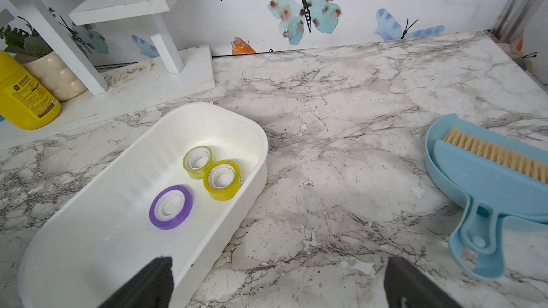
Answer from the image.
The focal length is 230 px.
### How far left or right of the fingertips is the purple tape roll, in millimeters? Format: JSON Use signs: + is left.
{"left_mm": 131}

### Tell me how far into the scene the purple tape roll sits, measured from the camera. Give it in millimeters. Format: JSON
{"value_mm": 282}

